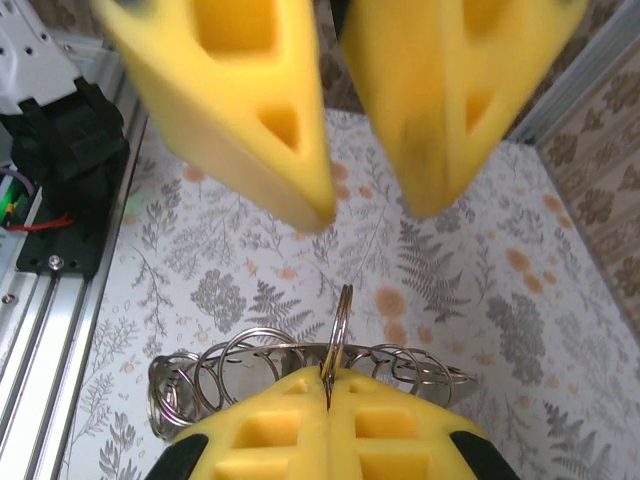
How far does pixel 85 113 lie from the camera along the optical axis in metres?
0.342

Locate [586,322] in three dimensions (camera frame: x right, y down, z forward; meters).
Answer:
(0.379, 0.119, 0.555)

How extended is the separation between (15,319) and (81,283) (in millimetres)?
62

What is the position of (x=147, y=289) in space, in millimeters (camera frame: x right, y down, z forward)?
(-186, 53, 412)

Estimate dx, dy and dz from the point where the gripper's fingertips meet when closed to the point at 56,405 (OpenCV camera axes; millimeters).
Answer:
(-232, 108, 242)

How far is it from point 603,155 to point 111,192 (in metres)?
0.782

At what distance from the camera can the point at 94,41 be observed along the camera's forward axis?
598 millimetres

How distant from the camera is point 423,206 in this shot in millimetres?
70

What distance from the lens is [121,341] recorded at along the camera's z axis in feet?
1.236

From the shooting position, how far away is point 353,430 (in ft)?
0.215

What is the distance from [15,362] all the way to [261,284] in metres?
0.237

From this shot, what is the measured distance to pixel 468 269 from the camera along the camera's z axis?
55.0 cm

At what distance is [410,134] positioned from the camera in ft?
0.231

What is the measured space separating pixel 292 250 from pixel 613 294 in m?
0.520

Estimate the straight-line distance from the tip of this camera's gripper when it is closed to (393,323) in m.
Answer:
0.391

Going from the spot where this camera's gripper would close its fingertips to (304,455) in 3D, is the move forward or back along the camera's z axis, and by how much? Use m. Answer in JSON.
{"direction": "back", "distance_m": 0.035}

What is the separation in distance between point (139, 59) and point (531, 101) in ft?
2.940

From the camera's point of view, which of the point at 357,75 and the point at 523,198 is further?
the point at 523,198

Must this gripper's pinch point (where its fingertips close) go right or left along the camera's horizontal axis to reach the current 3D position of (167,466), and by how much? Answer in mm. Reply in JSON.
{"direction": "left", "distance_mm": 24}

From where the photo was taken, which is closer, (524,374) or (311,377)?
(311,377)

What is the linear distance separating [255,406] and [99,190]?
41.7 cm

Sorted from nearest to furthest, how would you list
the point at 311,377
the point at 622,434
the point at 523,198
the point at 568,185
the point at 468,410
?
the point at 311,377, the point at 468,410, the point at 622,434, the point at 523,198, the point at 568,185

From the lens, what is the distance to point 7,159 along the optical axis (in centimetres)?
44.9

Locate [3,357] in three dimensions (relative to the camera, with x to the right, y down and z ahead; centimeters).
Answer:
(-28.4, 10.5, 34.3)

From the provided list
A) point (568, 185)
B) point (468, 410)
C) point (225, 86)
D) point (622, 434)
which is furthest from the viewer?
point (568, 185)

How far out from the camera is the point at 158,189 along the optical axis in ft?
1.589
